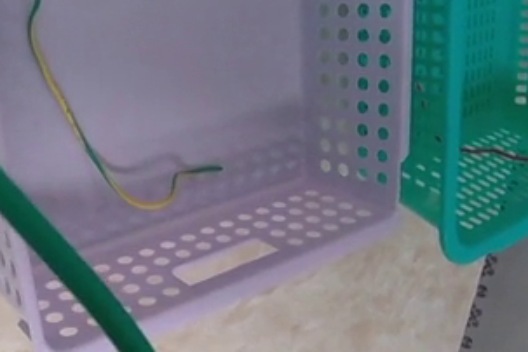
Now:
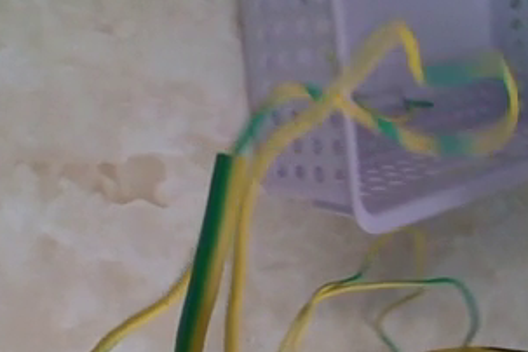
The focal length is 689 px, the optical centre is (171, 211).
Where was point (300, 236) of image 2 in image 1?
hidden
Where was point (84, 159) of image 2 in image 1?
out of view
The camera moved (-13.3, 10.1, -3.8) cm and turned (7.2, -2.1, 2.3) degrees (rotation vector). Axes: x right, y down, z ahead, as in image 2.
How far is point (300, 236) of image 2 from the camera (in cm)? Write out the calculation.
Same point in image 1: hidden, so can't triangulate
Depth by eye ~ 42.5 cm
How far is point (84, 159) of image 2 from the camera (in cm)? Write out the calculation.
Same point in image 1: out of view, so can't triangulate
Depth by eye ~ 33.9 cm
